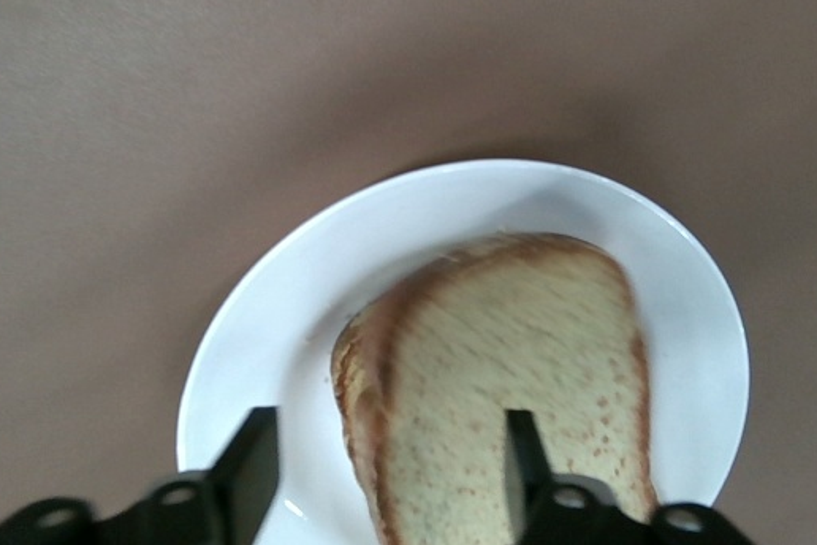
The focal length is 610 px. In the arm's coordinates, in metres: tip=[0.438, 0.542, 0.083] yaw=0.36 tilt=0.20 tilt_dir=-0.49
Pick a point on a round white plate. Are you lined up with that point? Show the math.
Round white plate: at (684, 297)
Spot straight below the gripper: (385, 362)
Gap right in the image ≈ 0.118 m
Gap up in the image ≈ 0.007 m
Image right, in the arm's axes = (cos(yaw), sin(yaw)) = (cos(0.36), sin(0.36)) = (0.936, 0.352)
Image up, in the arm's axes = (-sin(yaw), cos(yaw)) = (-0.352, 0.936)
Move = gap right × image right + gap up × image up = 0.118 × (0.936, 0.352) + 0.007 × (-0.352, 0.936) = (0.108, 0.048) m
Target = tip + move = (0.438, 0.542) + (0.108, 0.048) = (0.546, 0.590) m
Distance to move = √(0.108² + 0.048²) = 0.118 m
Lined up (within 0.02 m)? 0.118 ≥ 0.02, so no
